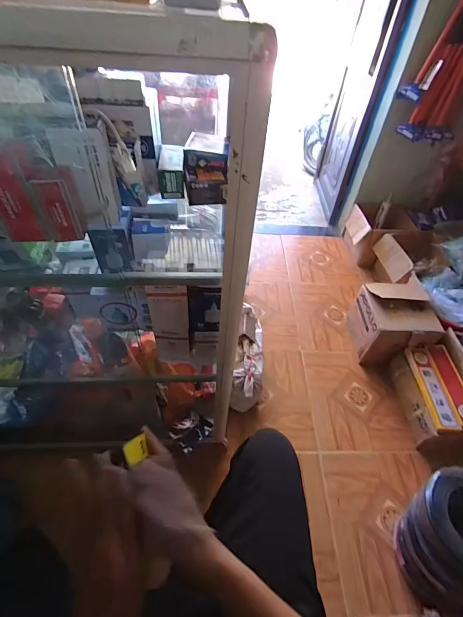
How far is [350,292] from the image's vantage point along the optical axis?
1.605 meters

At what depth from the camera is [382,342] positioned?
4.131ft

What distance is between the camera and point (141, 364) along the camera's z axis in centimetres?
107.6

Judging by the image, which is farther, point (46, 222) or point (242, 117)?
point (46, 222)

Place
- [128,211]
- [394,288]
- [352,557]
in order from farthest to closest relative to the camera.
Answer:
[394,288] → [352,557] → [128,211]

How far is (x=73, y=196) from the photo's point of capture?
21.77 inches

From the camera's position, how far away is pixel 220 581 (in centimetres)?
40.2

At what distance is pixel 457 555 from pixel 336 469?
41.1 centimetres

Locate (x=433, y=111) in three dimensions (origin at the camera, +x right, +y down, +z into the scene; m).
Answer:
(0.908, -0.892, 1.351)

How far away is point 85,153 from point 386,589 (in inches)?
52.77

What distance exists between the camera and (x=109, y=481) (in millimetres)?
396

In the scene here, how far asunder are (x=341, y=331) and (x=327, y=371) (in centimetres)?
22.6

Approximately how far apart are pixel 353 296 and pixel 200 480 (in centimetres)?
105.4

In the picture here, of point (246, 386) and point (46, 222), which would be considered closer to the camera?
point (46, 222)

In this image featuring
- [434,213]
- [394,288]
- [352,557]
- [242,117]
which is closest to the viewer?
[242,117]

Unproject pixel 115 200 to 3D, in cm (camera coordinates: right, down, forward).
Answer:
(-22.7, -21.4, 61.7)

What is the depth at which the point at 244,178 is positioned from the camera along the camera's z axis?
0.377 m

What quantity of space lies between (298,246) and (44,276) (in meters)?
1.378

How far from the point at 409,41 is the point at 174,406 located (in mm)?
1747

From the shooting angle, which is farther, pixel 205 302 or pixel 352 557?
pixel 352 557

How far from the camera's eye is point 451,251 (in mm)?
1490

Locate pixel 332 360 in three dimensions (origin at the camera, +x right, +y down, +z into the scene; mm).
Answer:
(436, 213, 1426)

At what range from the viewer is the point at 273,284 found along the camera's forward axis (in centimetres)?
165.6
